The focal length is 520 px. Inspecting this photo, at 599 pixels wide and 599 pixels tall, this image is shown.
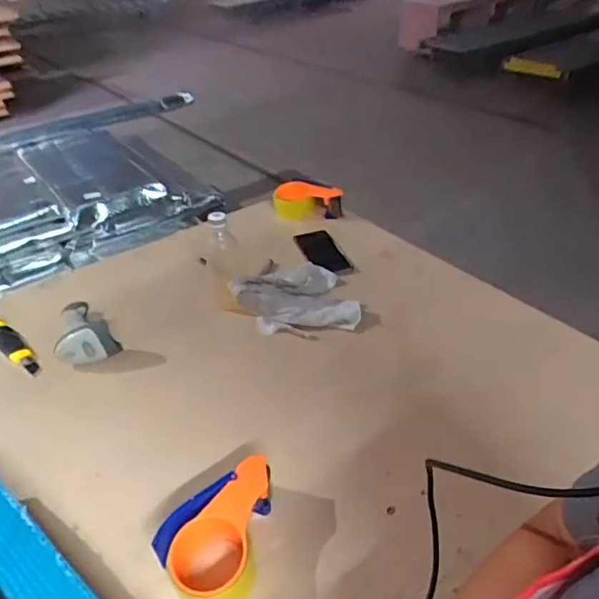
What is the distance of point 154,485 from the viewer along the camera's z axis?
0.652 m

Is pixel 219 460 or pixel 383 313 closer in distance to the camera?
pixel 219 460

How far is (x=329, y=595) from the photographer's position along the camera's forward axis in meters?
0.544

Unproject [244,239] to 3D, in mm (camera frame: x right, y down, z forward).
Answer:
(-113, -125, 1086)

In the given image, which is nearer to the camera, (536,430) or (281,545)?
(281,545)

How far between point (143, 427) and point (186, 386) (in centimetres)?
9.6

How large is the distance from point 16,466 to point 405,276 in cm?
68.2

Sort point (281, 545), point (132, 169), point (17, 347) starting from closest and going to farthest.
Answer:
point (281, 545) < point (17, 347) < point (132, 169)

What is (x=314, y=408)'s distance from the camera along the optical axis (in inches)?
29.74

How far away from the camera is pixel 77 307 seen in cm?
93.0

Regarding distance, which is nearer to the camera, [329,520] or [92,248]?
[329,520]

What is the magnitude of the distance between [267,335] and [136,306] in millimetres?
266

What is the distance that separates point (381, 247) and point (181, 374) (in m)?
0.581

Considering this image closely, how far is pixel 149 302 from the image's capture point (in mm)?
978

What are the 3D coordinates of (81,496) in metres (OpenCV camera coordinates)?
(-0.271, 0.245, 0.652)

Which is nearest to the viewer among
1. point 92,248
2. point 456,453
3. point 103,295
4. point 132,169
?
point 456,453

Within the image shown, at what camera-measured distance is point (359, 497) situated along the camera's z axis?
0.635 meters

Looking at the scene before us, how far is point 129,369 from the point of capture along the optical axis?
83.3cm

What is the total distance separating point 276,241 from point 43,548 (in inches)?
28.15

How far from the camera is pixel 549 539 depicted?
395mm

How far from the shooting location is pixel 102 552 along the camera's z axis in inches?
23.24

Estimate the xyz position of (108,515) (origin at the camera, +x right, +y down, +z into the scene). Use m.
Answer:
(-0.228, 0.258, 0.625)

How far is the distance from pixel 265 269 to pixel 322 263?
0.402 feet
